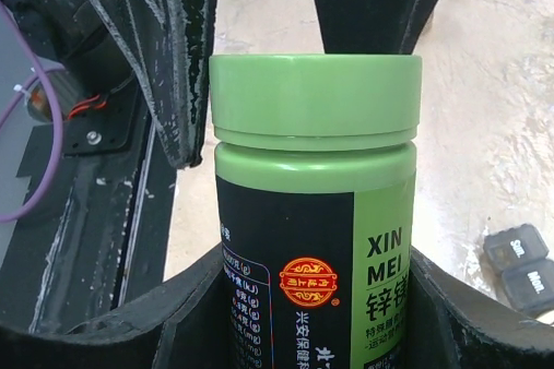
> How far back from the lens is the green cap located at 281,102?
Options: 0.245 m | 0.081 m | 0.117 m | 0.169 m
0.081 m
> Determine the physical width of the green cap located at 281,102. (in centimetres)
1.7 cm
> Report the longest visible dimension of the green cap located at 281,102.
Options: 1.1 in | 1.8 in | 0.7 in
1.8 in
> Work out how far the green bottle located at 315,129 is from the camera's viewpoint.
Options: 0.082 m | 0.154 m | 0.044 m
0.082 m
